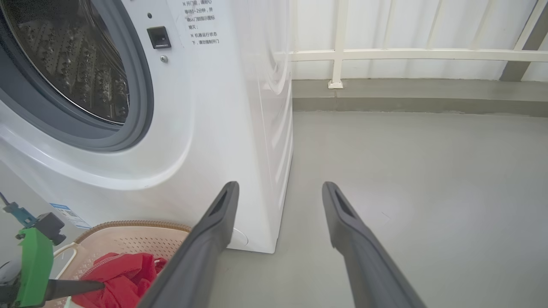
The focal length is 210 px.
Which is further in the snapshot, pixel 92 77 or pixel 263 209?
pixel 92 77

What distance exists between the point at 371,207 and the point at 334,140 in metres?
0.346

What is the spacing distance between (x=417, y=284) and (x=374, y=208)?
7.68 inches

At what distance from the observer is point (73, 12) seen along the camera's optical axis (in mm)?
481

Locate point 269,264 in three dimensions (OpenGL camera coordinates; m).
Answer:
(-0.007, -0.253, -0.474)

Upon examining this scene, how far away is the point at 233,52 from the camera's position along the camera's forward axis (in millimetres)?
210

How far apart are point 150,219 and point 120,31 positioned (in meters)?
0.384

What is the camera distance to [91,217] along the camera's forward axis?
1.716 feet

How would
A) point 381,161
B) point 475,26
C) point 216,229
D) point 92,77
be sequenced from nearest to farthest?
point 216,229 < point 92,77 < point 381,161 < point 475,26

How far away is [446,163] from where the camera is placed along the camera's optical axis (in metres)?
0.678

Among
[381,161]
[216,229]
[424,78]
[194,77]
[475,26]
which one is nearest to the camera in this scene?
[216,229]

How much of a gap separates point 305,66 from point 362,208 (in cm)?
82.7

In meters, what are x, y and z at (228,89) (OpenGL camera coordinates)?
(-0.050, 0.072, -0.236)

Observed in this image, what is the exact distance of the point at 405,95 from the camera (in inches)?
40.00

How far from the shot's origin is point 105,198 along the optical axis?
443 mm

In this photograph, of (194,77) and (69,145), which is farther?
(69,145)

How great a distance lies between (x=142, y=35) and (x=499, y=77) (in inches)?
64.65

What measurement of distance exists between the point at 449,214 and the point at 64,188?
0.922m

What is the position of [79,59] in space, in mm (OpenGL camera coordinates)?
(-480, 234, -501)

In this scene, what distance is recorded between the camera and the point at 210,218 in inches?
3.13

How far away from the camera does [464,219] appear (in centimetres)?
51.0

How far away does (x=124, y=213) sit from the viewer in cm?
47.3
